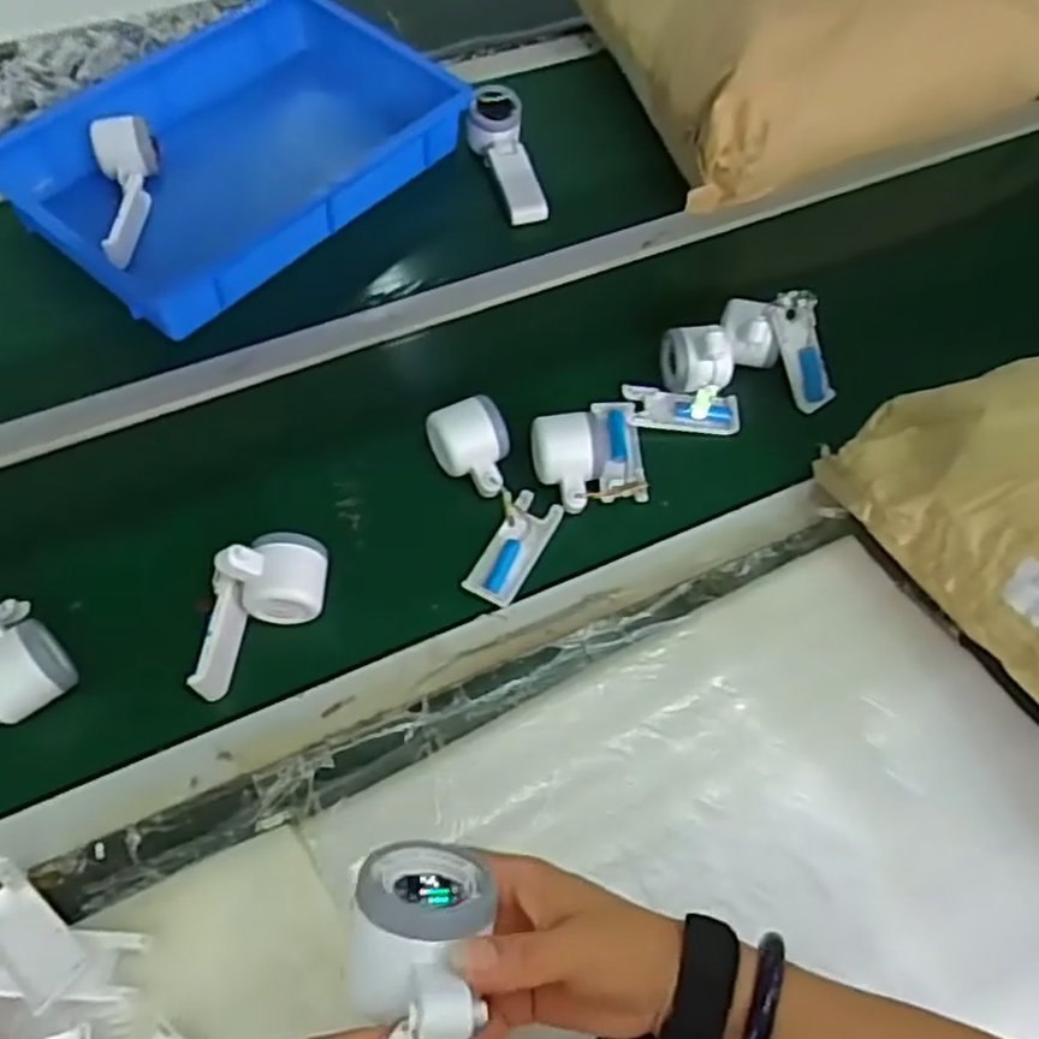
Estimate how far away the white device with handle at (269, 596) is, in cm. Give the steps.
Endpoints: (259, 537), (221, 699)
Physical span ≈ 12.6 cm
Span in pixels = sqrt((259 - 221)^2 + (699 - 537)^2) = 166 px
Focal length ≈ 850 px
Depth = focal length * physical span / span in pixels = 850 * 12.6 / 166 = 64.5 cm
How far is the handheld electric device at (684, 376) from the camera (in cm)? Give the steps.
Endpoints: (622, 396), (734, 396)
Physical span ≈ 10.0 cm
Span in pixels = 734 - 622 = 112 px
Depth = focal length * physical span / span in pixels = 850 * 10.0 / 112 = 75.9 cm
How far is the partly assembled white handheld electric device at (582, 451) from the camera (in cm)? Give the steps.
Endpoints: (533, 465), (640, 447)
Physical span ≈ 9.4 cm
Span in pixels = sqrt((640 - 533)^2 + (465 - 447)^2) = 109 px
Depth = focal length * physical span / span in pixels = 850 * 9.4 / 109 = 73.3 cm
